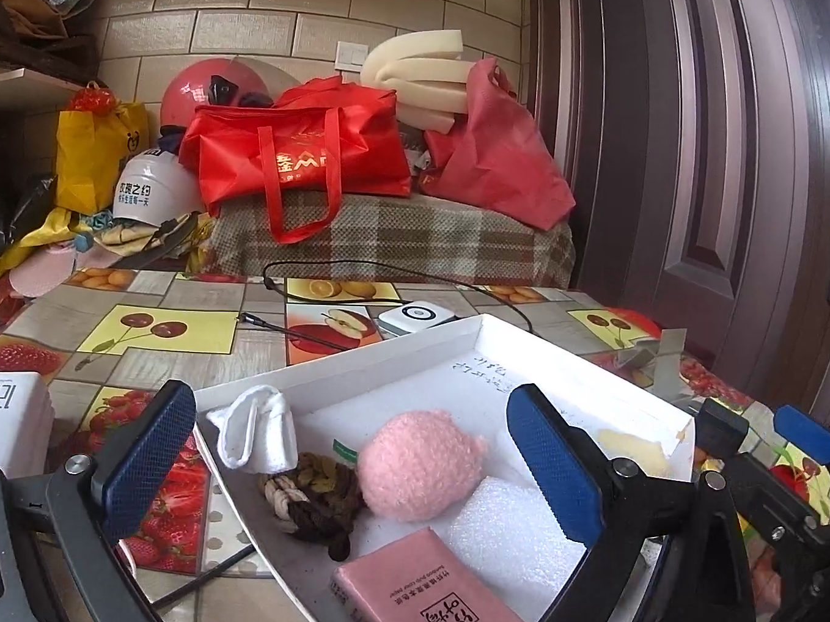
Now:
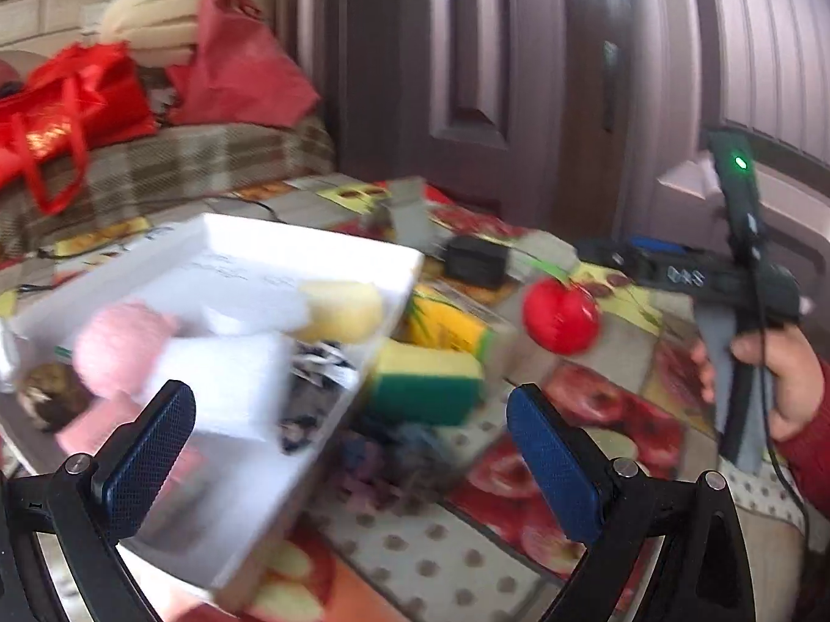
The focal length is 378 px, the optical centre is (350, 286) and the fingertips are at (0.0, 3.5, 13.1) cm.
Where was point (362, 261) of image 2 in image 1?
[635, 413]
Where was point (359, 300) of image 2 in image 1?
[648, 462]
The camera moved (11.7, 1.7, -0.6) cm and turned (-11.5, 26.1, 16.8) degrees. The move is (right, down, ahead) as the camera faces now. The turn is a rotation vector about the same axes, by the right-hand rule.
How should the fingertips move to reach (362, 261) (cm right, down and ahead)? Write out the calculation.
Match in image 1: (635, 413)
Lens distortion: too large to triangulate
Depth by eye ≈ 35.3 cm
Right of the camera = (x - centre x) * depth / focal length = (362 - 350) * 35.3 / 378 = 1.1 cm
Down from the camera = (y - centre y) * depth / focal length = (261 - 286) * 35.3 / 378 = -2.3 cm
Offset = (right, down, depth) - fingertips = (1.1, -2.3, 35.3) - (0.0, 3.5, 13.1) = (1.1, -5.8, 22.2) cm
Between the fingers? no
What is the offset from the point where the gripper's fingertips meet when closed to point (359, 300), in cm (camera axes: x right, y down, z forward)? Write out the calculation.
Match in image 1: (648, 462)
Lens distortion: too large to triangulate
Depth by eye ≈ 27.0 cm
Right of the camera = (x - centre x) * depth / focal length = (359 - 350) * 27.0 / 378 = 0.6 cm
Down from the camera = (y - centre y) * depth / focal length = (300 - 286) * 27.0 / 378 = 1.0 cm
Offset = (right, down, depth) - fingertips = (0.6, 1.0, 27.0) - (0.0, 3.5, 13.1) = (0.6, -2.5, 13.9) cm
Between the fingers? no
